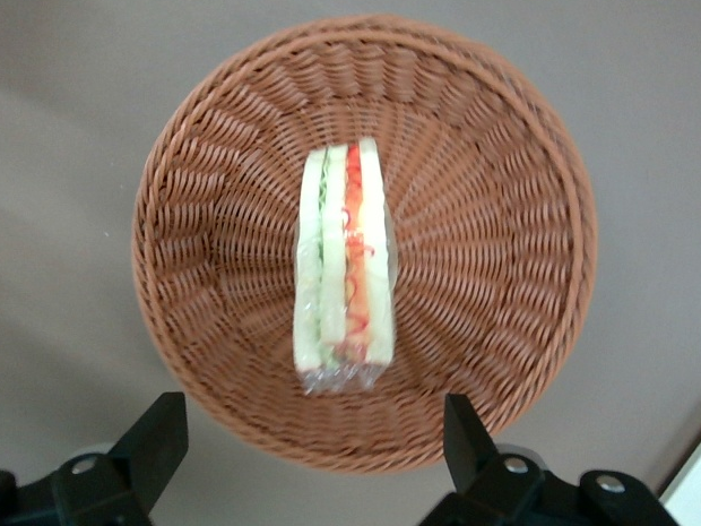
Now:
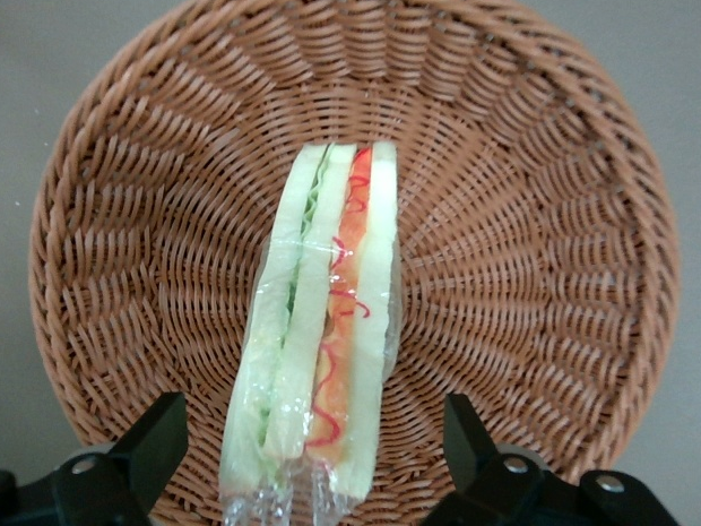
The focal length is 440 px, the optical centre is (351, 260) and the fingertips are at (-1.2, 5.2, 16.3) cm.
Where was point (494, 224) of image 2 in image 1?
[459, 185]
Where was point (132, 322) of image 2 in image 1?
[206, 305]
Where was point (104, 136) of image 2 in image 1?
[172, 170]
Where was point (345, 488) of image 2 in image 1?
[376, 357]
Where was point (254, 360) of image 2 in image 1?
[304, 290]
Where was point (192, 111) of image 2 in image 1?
[227, 142]
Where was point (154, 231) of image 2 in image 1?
[210, 235]
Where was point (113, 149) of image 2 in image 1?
[178, 178]
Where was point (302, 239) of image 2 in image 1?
[321, 214]
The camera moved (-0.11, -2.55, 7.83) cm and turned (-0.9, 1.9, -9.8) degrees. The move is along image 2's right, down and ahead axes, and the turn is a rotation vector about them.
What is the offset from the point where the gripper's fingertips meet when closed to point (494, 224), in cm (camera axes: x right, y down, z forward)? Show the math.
Match in image 1: (459, 185)
Lens distortion: small
With the camera's turn undone = (459, 185) rotated by (0.9, -1.9, 9.8) degrees = (456, 197)
Parallax in x = 456 - 494 = -38 px
Pixels from centre = 456 - 351 = 105 px
Depth = (focal length * move right - pixels from centre * move ahead) / parallax = (440 * (-0.11) - 105 * 7.83) / (-38) = (-48.4 - 822.15) / (-38) = -870.55 / (-38) = 22.9 cm
Right of the camera = (x - centre x) * depth / focal length = (494 - 351) * 22.9 / 440 = 7.4 cm
Down from the camera = (y - centre y) * depth / focal length = (224 - 260) * 22.9 / 440 = -1.9 cm
From the fingertips = (right, down, depth) - fingertips = (7.4, -1.9, 22.9) - (-1.2, 5.2, 16.3) = (8.6, -7.1, 6.6) cm
Is that point where the fingertips would close? no
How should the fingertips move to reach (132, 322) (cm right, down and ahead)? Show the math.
Match in image 1: (206, 305)
Lens distortion: small
With the camera's turn undone = (206, 305) rotated by (0.9, -1.9, 9.8) degrees = (185, 272)
Parallax in x = 185 - 132 = 53 px
Pixels from centre = 185 - 351 = -166 px
Depth = (focal length * move right - pixels from centre * move ahead) / parallax = (440 * (-0.11) - (-166) * 7.83) / 53 = (-48.4 - (-1299.78)) / 53 = 1251.38 / 53 = 23.6 cm
Right of the camera = (x - centre x) * depth / focal length = (132 - 351) * 23.6 / 440 = -11.7 cm
Down from the camera = (y - centre y) * depth / focal length = (322 - 260) * 23.6 / 440 = 3.3 cm
From the fingertips = (right, down, depth) - fingertips = (-11.7, 3.3, 23.6) - (-1.2, 5.2, 16.3) = (-10.5, -1.9, 7.3) cm
Is that point where the fingertips would close? no
